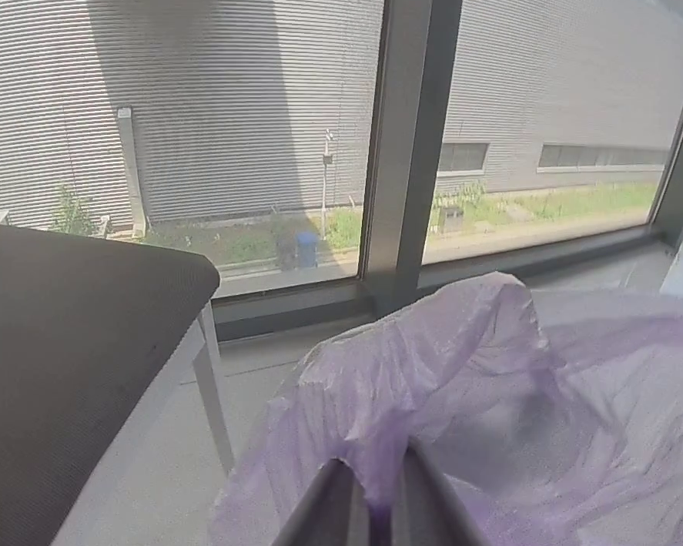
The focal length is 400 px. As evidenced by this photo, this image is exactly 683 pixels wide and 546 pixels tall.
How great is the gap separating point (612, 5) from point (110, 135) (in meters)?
1.33

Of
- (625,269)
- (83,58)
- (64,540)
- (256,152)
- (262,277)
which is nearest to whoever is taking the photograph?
(64,540)

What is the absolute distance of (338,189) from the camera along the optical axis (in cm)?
88.3

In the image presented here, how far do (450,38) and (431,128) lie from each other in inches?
6.70

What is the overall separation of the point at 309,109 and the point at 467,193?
1.626 feet

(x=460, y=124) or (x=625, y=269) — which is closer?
(x=460, y=124)

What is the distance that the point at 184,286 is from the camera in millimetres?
359

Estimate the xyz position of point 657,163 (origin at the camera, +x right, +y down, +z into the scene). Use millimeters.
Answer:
(1306, -427, 1310)

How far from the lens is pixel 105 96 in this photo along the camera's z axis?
0.61 metres

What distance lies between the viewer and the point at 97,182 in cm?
68.9

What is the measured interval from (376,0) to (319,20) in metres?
0.12

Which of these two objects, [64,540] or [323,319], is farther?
[323,319]

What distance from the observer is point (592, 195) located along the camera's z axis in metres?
1.24

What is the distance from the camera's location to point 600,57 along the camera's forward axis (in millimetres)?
923

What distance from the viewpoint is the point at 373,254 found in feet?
3.08

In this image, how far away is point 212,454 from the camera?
67.4 centimetres

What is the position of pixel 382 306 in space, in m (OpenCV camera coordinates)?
(0.099, 0.083, 0.966)

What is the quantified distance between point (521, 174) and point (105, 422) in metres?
1.13

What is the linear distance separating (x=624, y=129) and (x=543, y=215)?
0.45m

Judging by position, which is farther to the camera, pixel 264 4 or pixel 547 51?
pixel 547 51

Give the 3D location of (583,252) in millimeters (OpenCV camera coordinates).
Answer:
(868, -61, 1285)

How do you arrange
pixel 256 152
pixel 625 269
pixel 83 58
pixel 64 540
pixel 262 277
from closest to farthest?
pixel 64 540 → pixel 83 58 → pixel 256 152 → pixel 262 277 → pixel 625 269

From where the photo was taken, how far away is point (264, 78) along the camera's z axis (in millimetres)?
695
